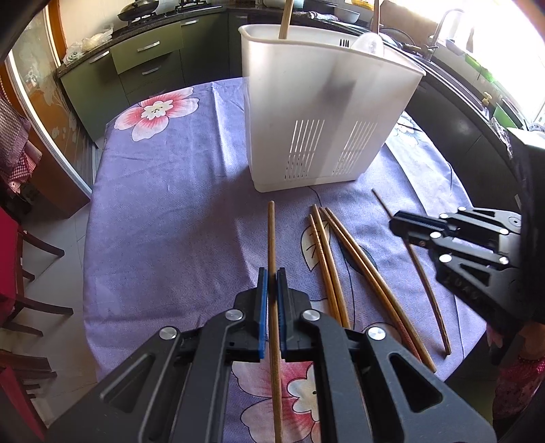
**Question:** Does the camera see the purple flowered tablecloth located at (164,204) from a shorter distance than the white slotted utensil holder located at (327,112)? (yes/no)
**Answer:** no

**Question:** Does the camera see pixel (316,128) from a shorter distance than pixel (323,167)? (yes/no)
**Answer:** yes

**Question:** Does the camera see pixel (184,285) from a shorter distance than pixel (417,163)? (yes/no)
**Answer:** yes

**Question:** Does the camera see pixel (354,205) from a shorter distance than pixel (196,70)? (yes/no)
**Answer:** yes

